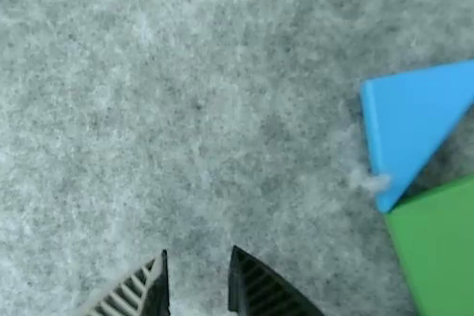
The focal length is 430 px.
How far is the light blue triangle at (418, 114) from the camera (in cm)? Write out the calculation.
Real span ≈ 2.3 cm
Endpoints: (373, 79), (447, 136)
Span in pixels = √((447 − 373)² + (136 − 79)²) = 93 px
Distance from the camera = focal length × real span ÷ span in pixels = 430 × 2.3 ÷ 93 = 10.6 cm
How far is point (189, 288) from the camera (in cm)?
13.0
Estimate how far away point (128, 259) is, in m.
0.130
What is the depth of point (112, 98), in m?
0.123
